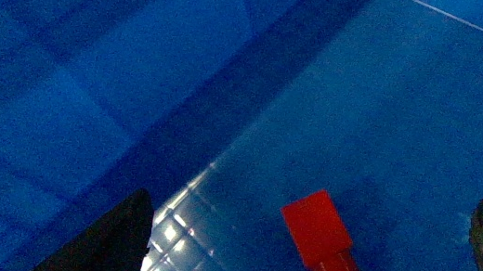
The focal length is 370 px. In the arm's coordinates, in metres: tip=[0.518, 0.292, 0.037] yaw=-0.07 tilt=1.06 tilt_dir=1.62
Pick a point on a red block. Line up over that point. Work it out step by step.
Red block: at (319, 241)
Where the gripper would land: (337, 245)
Gap right in the picture ≈ -0.010 m
Gap up in the picture ≈ 0.002 m
Picture right, in the arm's axes = (cos(yaw), sin(yaw)) = (cos(-0.07), sin(-0.07)) = (0.998, -0.070)
Picture up, in the arm's axes = (-sin(yaw), cos(yaw)) = (0.070, 0.998)
Move = gap right * picture right + gap up * picture up = -0.010 * (0.998, -0.070) + 0.002 * (0.070, 0.998) = (-0.010, 0.003) m
Target = tip + move = (0.518, 0.292) + (-0.010, 0.003) = (0.508, 0.295) m
Distance to move = sqrt((-0.010)^2 + 0.003^2) = 0.010 m
Lined up before moving (within 0.02 m)? 0.010 < 0.02, so yes
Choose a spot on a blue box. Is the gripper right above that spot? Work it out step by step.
Blue box: at (113, 74)
Where the gripper would land: (337, 245)
Gap right in the picture ≈ -0.137 m
Gap up in the picture ≈ 0.101 m
Picture right, in the arm's axes = (cos(yaw), sin(yaw)) = (cos(-0.07), sin(-0.07)) = (0.998, -0.070)
Picture up, in the arm's axes = (-sin(yaw), cos(yaw)) = (0.070, 0.998)
Move = gap right * picture right + gap up * picture up = -0.137 * (0.998, -0.070) + 0.101 * (0.070, 0.998) = (-0.130, 0.110) m
Target = tip + move = (0.518, 0.292) + (-0.130, 0.110) = (0.388, 0.402) m
Distance to move = sqrt((-0.130)^2 + 0.110^2) = 0.170 m
Lined up (within 0.02 m)? 0.170 >= 0.02, so no
